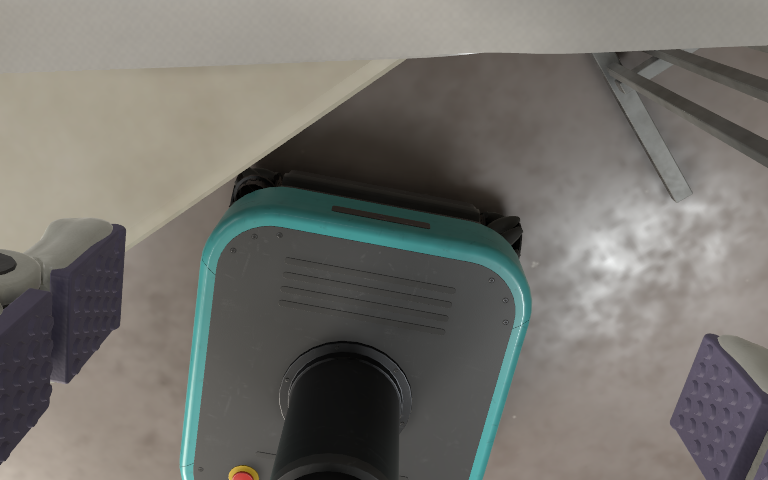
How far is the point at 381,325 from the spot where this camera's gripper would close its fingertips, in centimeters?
89.2

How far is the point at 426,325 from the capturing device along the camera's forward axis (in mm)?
1033

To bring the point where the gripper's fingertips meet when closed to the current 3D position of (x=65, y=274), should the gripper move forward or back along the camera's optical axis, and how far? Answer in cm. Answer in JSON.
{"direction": "back", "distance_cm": 2.9}

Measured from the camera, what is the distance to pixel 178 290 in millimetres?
1288

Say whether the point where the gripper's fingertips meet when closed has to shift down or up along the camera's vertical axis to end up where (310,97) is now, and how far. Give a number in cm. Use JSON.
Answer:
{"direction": "up", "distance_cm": 9.5}

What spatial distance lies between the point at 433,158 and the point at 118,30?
834mm

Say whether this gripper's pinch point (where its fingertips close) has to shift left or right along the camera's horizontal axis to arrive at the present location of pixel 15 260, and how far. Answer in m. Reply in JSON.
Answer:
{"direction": "left", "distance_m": 0.065}

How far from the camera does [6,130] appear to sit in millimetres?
408

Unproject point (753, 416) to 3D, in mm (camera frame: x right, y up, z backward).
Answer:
(64, -31, -126)

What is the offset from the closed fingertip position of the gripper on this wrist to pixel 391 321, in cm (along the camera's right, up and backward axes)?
(0.5, -9.8, -88.1)

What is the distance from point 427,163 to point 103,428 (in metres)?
0.809

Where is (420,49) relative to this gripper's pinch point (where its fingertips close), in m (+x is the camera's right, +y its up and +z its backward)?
(0.014, 0.118, -0.236)

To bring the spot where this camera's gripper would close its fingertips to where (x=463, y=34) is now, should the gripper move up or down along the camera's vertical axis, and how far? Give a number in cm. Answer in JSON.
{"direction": "up", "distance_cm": 12.5}

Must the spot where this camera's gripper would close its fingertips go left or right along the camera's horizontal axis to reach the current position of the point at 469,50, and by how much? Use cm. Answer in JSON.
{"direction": "right", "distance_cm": 4.0}

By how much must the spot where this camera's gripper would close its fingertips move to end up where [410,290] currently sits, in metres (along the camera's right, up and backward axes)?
(0.032, -0.053, -0.865)

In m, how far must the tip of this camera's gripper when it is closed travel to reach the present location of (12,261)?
0.074

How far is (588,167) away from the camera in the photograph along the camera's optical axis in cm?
118.9

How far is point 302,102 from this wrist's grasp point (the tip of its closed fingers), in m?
0.271

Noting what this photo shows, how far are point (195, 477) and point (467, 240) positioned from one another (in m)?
0.571

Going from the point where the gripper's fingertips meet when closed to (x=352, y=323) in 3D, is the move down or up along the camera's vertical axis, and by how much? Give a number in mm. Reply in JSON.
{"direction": "down", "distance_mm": 101}
